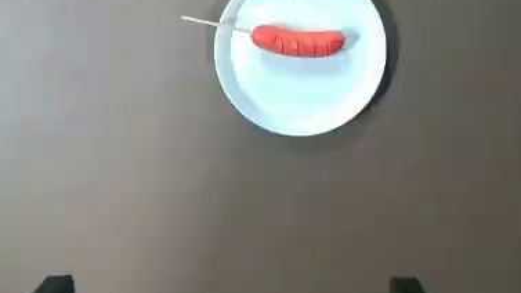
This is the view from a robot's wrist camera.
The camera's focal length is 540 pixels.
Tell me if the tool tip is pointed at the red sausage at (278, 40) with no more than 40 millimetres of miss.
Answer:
Nope
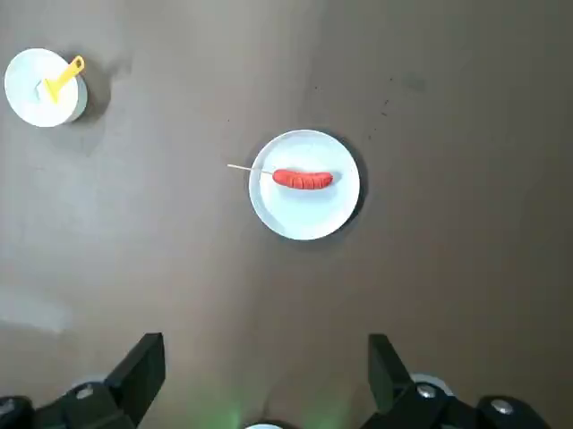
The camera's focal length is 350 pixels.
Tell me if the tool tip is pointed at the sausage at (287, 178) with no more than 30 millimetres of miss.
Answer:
Nope
